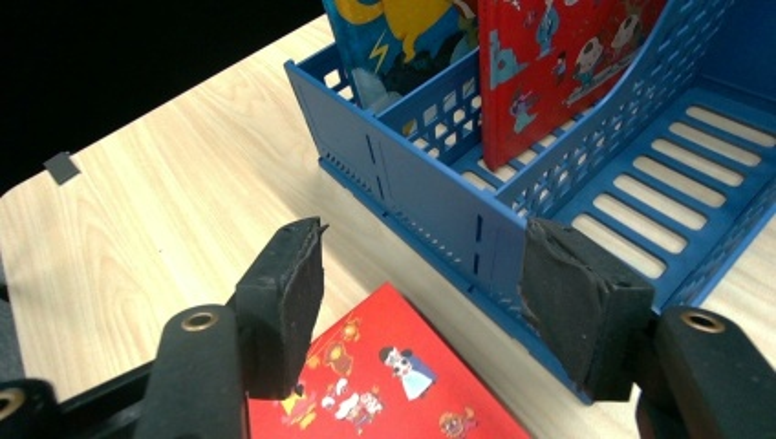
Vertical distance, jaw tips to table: 13.9 centimeters
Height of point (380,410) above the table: 2.7 centimeters
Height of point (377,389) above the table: 2.7 centimeters
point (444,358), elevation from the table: 2.8 centimeters
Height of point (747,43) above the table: 4.2 centimeters
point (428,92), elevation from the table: 8.3 centimeters
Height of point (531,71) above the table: 7.0 centimeters
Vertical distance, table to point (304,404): 2.5 centimeters
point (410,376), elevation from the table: 2.8 centimeters
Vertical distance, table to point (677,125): 0.0 centimeters
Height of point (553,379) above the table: 0.0 centimeters
